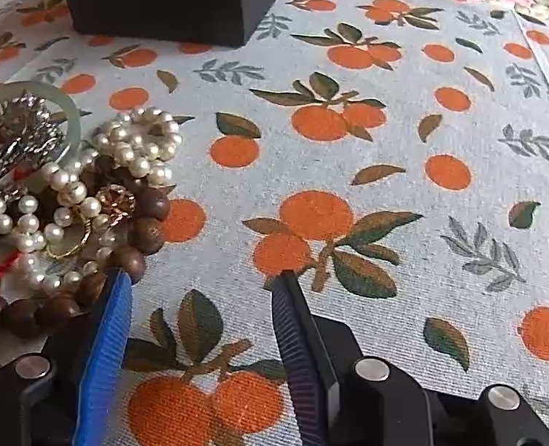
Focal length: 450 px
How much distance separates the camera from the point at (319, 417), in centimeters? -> 7.5
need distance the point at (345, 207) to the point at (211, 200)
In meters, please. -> 0.052
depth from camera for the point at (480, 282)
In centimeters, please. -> 15.0
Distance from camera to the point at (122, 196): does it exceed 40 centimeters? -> No.
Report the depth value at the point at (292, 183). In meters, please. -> 0.180
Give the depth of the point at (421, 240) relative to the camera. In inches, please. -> 6.4
